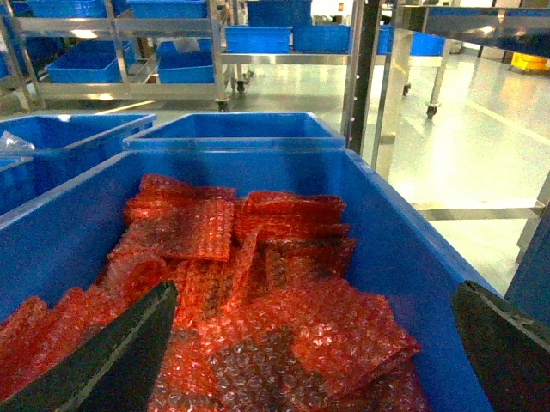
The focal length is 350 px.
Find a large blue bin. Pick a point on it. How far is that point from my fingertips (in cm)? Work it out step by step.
Where the fingertips would meet: at (310, 291), depth ≈ 10.1 cm
Large blue bin: at (204, 130), depth ≈ 94.4 cm
Ahead = object depth - fingertip depth = 94.4 - 10.1 = 84.3 cm
Right of the fingertips ≈ -21.4 cm
Down from the fingertips ≈ -25.1 cm
Distance = √(ahead² + right² + down²) = √(84.3² + (-21.4)² + (-25.1)²) = 90.5 cm
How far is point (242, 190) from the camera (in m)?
0.536
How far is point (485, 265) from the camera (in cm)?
98.6
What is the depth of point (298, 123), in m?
0.962
